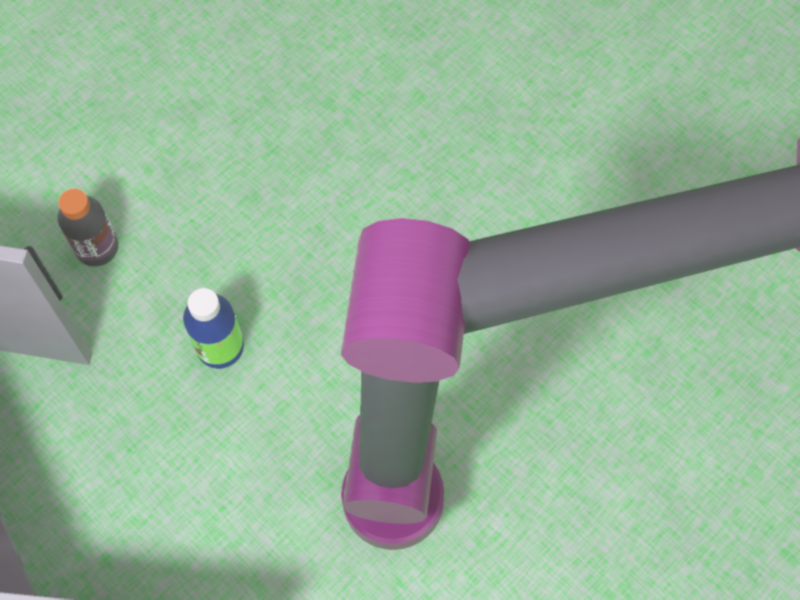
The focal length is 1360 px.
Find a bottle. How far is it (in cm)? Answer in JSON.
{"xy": [87, 228], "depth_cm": 144.0}
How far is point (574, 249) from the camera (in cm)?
93.1
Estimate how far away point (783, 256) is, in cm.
150.1
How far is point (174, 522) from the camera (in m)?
1.397
